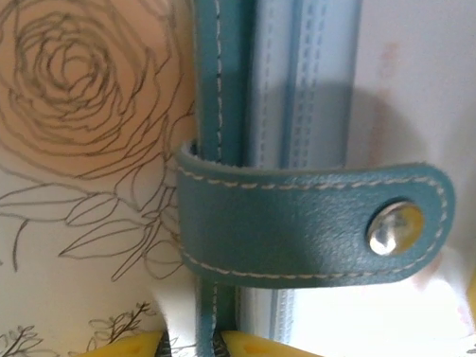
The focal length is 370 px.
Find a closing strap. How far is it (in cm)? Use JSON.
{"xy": [260, 228], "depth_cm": 5.9}
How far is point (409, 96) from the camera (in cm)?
7.6
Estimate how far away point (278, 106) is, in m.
0.067
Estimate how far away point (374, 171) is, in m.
0.056
